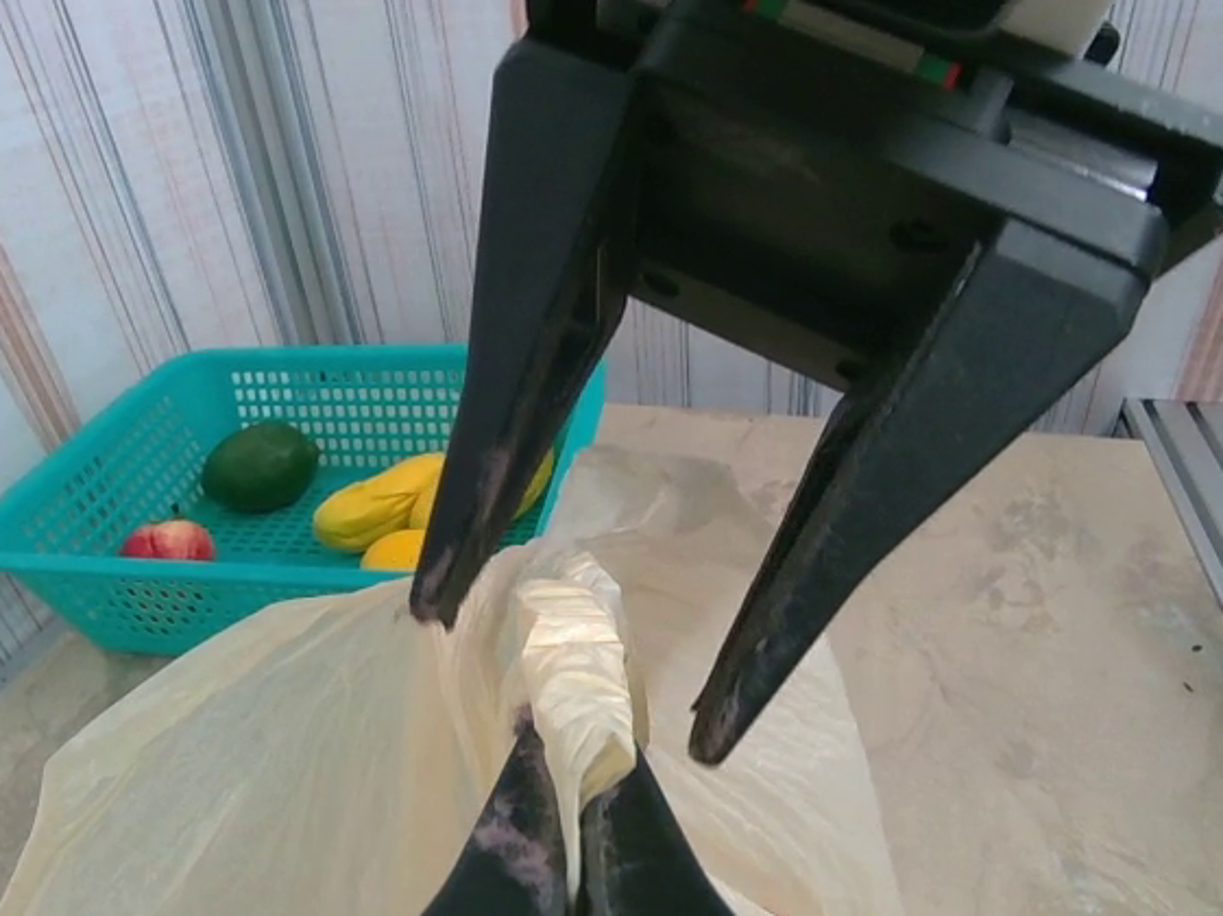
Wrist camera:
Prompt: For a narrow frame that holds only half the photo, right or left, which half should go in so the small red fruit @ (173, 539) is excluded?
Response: right

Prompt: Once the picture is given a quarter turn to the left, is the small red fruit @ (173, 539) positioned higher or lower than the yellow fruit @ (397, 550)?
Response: lower

